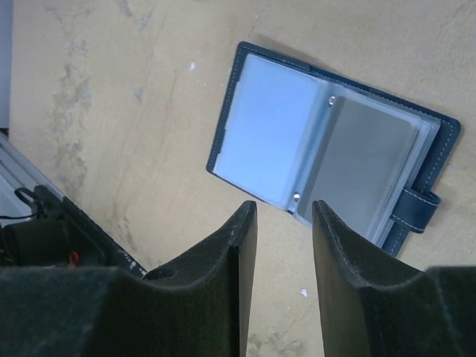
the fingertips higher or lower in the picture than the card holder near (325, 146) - lower
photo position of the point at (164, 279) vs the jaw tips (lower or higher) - lower
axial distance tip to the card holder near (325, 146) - 6.9 cm
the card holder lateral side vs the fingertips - right
